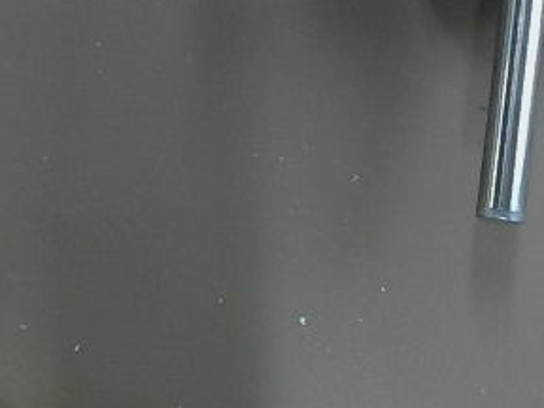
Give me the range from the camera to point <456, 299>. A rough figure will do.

38 cm.

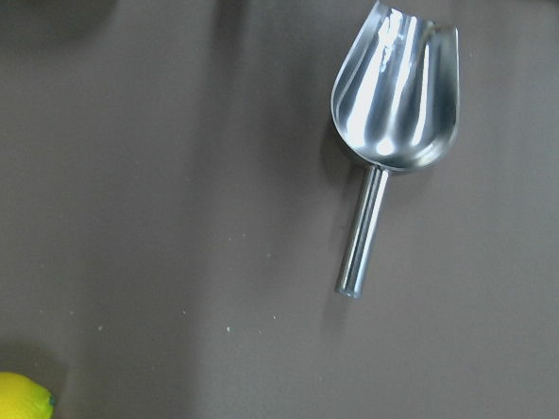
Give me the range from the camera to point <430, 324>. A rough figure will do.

35 cm.

